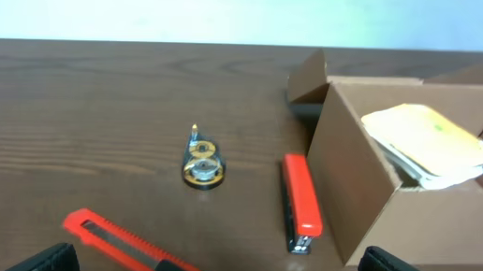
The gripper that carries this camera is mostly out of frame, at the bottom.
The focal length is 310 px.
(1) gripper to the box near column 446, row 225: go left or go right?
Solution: right
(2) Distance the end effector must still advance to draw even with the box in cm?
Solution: 10.0cm
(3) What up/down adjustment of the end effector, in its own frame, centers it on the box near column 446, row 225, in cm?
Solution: 6.8cm down
